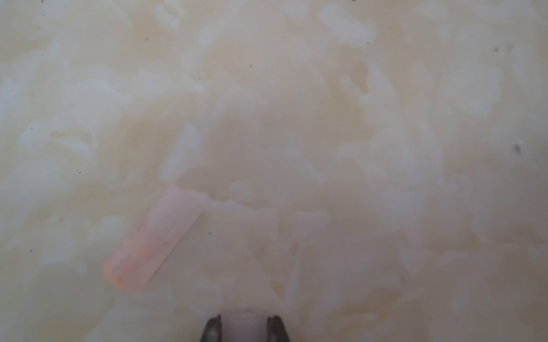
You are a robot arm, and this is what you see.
the surface at x=313, y=113 depth value:
5 inches
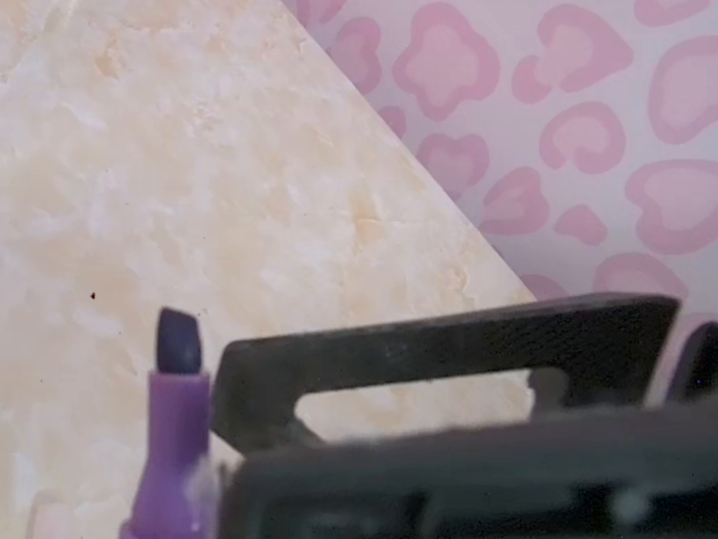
the surface at x=181, y=442 depth value:
3 inches
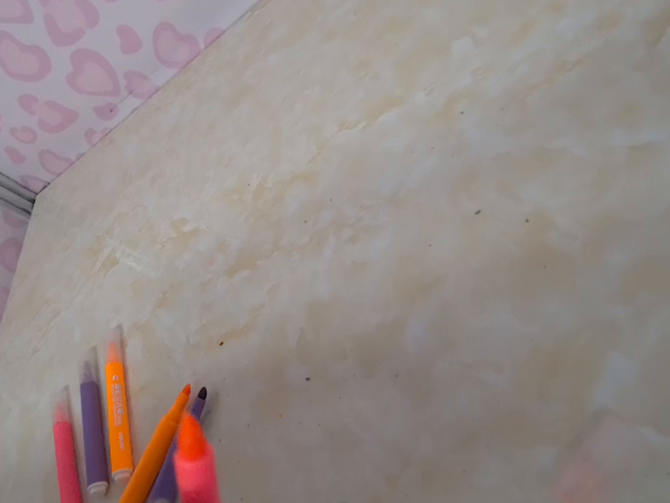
the surface at x=421, y=483 depth value:
9 inches
